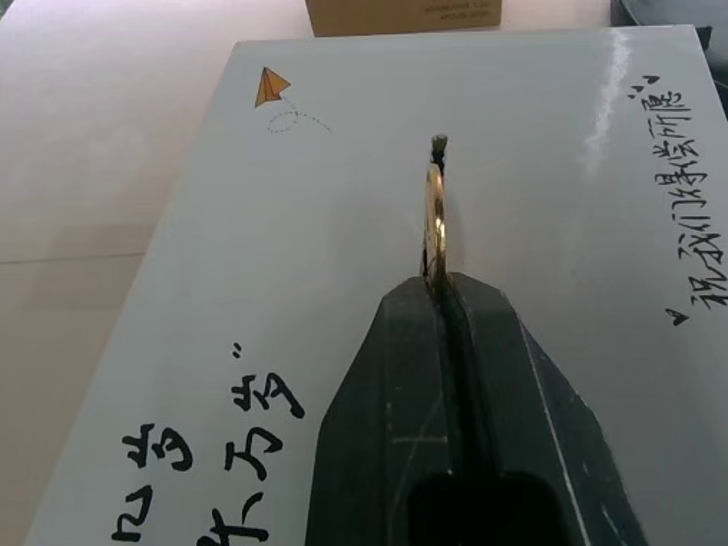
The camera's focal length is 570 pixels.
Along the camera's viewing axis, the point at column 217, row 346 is 109 millimetres out.
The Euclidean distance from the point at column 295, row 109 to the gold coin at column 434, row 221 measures 76 millimetres.
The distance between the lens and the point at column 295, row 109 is 151 millimetres.
